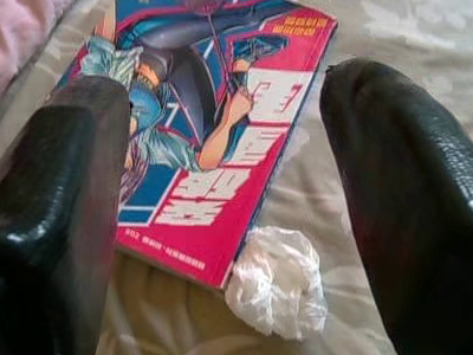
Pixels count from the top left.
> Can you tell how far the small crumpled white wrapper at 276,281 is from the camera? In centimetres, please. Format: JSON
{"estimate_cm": 24.0}
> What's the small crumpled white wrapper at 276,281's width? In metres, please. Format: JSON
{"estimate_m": 0.047}
